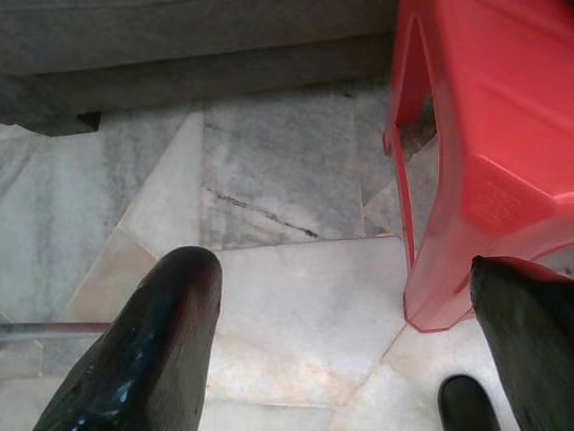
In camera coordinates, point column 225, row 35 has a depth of 52 cm.
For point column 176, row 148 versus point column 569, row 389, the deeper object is point column 176, row 148.
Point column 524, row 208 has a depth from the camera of 22 cm.
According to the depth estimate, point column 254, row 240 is 74 cm from the camera.
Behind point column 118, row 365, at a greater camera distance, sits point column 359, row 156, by 67 cm.
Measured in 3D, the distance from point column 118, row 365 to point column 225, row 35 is 52 cm.
